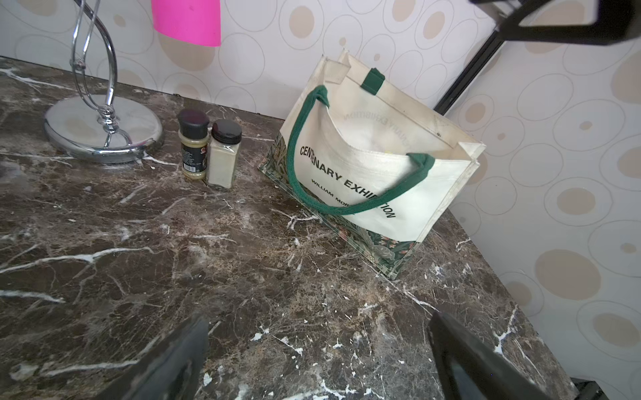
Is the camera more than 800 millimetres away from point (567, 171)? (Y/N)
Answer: N.
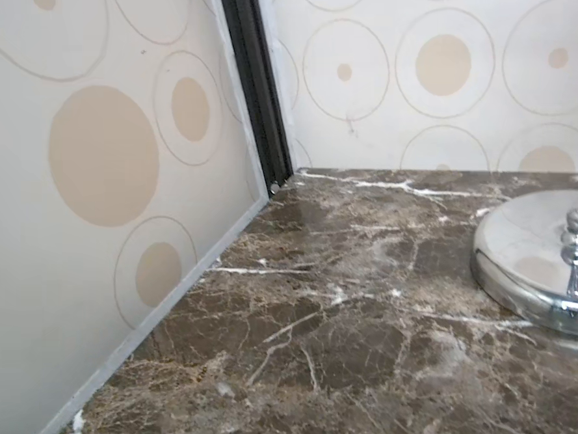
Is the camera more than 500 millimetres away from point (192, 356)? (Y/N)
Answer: N.
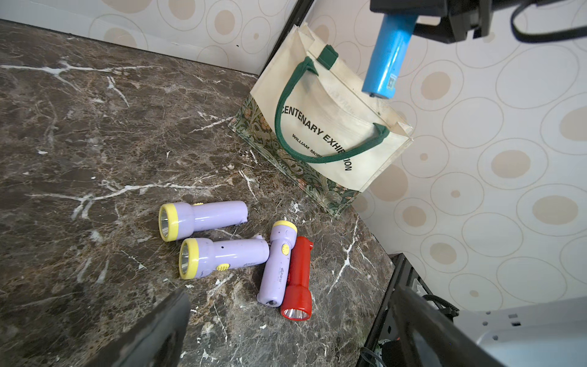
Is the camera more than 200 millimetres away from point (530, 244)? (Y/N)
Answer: Y.
